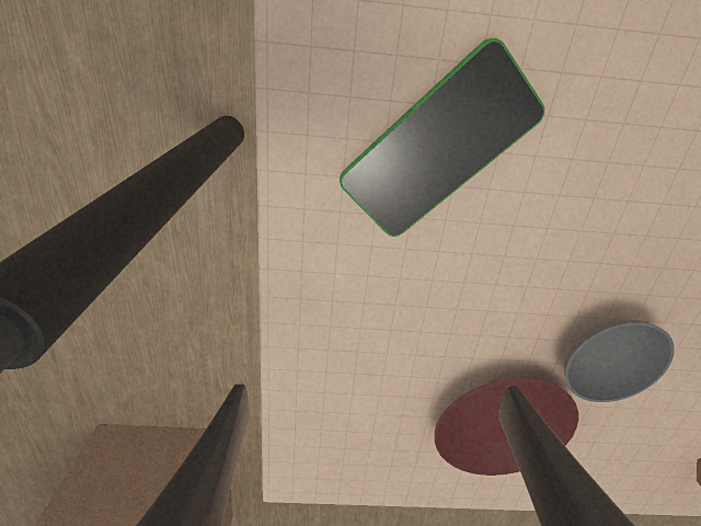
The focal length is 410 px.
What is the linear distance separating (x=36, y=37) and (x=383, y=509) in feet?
7.59

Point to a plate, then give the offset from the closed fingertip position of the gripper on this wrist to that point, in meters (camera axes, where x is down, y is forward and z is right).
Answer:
[482, 432], offset (0.151, 0.339, 0.145)

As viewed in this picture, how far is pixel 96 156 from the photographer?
3.909 feet

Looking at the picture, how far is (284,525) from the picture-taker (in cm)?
212.8

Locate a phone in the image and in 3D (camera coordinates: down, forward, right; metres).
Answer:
(444, 139), at (-0.093, 0.308, 0.071)

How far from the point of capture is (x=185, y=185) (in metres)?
0.73

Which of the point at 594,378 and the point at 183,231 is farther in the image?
the point at 183,231

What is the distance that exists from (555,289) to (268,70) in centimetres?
31.5

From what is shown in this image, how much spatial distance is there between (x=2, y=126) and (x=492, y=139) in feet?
4.59

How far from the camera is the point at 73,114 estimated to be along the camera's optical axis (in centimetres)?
113.5

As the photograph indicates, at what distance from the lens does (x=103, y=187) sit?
48.73 inches

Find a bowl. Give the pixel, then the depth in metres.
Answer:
[618, 359], 0.424 metres

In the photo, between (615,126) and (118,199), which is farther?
(118,199)

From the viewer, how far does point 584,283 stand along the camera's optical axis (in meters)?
0.38

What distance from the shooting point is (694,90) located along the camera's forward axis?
11.91 inches

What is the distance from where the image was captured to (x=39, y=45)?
1052 millimetres

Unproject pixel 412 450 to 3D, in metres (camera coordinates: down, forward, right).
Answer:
(0.227, 0.494, 0.075)

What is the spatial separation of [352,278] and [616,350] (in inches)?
11.19

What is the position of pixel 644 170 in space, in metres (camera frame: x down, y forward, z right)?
(-0.075, 0.331, 0.239)

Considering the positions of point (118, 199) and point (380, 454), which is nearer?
point (380, 454)
